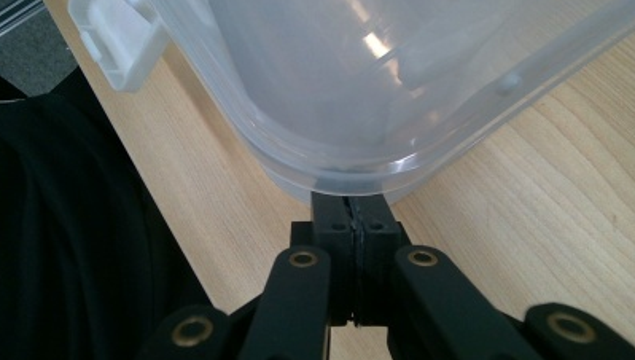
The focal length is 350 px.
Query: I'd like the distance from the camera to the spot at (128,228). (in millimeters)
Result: 268 millimeters
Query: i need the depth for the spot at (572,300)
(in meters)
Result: 0.190 meters
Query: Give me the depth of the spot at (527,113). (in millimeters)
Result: 213 millimeters
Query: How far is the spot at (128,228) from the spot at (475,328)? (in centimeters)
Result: 27.7 centimeters
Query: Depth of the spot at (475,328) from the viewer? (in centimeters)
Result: 5.1 centimeters
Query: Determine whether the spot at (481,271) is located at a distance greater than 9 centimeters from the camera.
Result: yes
